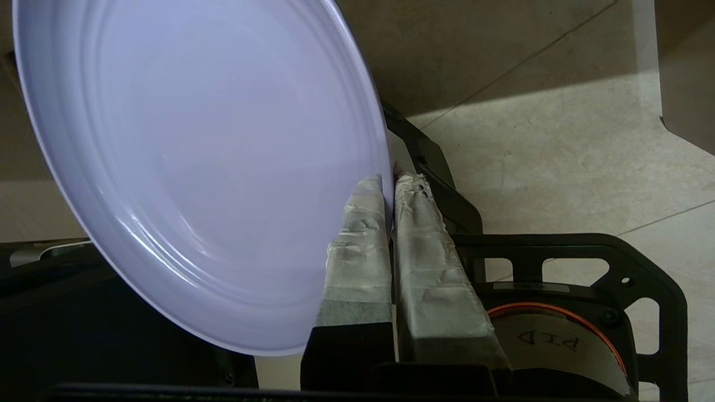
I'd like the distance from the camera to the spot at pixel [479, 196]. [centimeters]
66.4
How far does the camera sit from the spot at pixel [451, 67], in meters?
0.587
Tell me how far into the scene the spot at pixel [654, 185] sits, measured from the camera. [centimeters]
56.4
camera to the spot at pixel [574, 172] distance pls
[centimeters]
59.4
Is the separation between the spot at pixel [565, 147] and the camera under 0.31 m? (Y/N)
N
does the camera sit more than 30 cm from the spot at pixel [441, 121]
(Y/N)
Y
